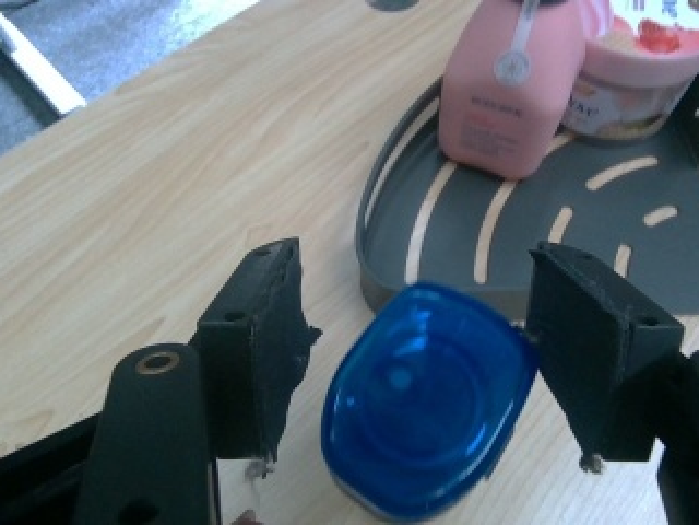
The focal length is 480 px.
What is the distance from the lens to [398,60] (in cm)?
37.4

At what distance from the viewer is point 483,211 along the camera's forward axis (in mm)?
298

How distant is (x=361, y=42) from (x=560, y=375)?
0.360 m

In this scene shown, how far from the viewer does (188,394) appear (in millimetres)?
64

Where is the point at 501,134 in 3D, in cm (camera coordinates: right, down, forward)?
(8.8, -7.4, 27.0)

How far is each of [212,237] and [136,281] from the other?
52 millimetres

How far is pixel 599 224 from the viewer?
28.5 cm

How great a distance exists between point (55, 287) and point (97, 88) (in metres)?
1.245

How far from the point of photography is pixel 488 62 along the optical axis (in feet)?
0.787

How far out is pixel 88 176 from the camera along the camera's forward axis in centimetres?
33.9

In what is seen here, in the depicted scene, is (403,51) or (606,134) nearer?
(606,134)

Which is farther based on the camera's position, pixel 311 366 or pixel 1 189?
pixel 1 189

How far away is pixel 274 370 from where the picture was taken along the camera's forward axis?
0.086 metres

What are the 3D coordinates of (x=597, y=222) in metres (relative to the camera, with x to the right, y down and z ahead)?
(0.154, -0.025, 0.286)

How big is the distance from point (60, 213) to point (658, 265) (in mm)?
380

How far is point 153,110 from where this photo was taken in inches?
14.47

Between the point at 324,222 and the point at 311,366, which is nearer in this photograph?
the point at 311,366

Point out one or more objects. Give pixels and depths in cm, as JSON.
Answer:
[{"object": "blue cap", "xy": [424, 410], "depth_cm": 8.2}]
